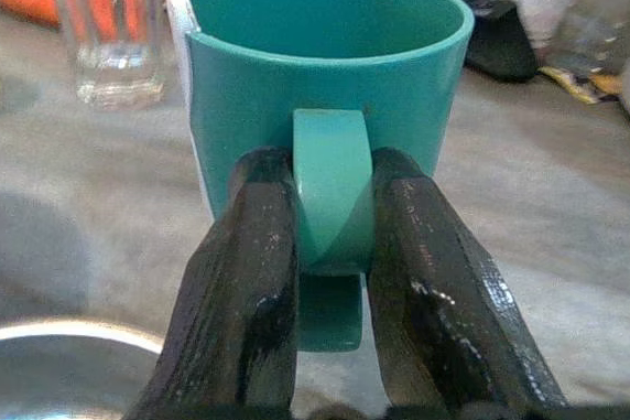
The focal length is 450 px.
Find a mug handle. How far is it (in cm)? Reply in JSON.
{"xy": [330, 187], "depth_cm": 7.8}
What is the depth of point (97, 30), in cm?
28.3
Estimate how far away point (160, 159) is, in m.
0.263
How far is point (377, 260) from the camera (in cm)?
7.4
